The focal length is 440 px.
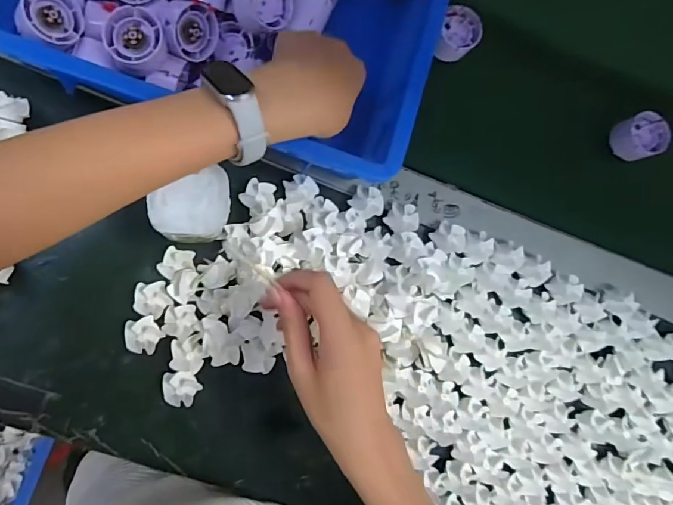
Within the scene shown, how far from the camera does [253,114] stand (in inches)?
9.73

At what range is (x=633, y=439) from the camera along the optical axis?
49.6cm

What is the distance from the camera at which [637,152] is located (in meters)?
0.522

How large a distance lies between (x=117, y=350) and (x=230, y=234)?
14.8 centimetres

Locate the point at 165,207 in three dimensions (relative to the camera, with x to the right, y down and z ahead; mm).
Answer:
(-140, -37, 340)

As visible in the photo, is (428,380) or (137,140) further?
(428,380)

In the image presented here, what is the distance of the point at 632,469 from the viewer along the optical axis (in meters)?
0.494

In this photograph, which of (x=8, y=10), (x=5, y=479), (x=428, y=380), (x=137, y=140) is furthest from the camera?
(x=5, y=479)

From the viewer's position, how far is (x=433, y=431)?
1.442 feet

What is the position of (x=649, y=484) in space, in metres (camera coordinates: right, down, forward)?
(0.304, 0.229, 0.490)

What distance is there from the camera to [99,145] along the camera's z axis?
231 millimetres

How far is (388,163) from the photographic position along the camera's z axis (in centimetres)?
38.4

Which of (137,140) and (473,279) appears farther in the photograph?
(473,279)

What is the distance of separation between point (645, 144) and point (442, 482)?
413 millimetres

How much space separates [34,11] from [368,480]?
1.416 ft

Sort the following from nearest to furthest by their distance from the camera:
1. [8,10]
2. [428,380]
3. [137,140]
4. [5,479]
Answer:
[137,140], [8,10], [428,380], [5,479]

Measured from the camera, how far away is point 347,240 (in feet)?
1.377

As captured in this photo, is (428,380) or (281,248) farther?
(428,380)

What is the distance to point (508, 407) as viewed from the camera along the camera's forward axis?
46.0 cm

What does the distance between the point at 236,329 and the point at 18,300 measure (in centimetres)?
19.7

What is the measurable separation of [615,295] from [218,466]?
44.2cm

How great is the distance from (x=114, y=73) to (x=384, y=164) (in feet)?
0.793

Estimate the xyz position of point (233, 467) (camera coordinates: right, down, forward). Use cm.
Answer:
(-9.8, 20.2, 40.5)
